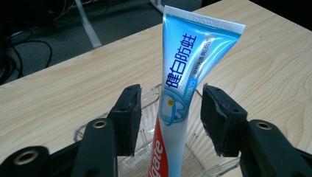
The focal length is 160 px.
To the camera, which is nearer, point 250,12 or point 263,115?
point 263,115

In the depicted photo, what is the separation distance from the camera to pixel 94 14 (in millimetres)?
1548

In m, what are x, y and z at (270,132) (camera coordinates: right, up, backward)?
(0.044, -0.017, -0.061)

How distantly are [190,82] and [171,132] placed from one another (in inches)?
1.97

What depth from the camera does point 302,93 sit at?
279 millimetres

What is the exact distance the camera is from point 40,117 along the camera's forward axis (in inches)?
10.12

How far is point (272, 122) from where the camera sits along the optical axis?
9.82 inches

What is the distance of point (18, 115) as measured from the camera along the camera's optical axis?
10.19 inches

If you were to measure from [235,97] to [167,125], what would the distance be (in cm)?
20.1

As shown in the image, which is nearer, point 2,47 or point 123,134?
point 123,134

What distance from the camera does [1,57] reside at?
1.14 metres

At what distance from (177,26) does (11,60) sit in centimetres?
154.4

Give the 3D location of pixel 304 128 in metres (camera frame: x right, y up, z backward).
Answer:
(0.227, -0.060, -0.243)

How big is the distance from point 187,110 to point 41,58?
57.36 inches

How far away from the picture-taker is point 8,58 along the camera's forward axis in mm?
1194

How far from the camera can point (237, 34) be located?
0.299 feet

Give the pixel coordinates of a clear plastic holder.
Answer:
(147, 99)
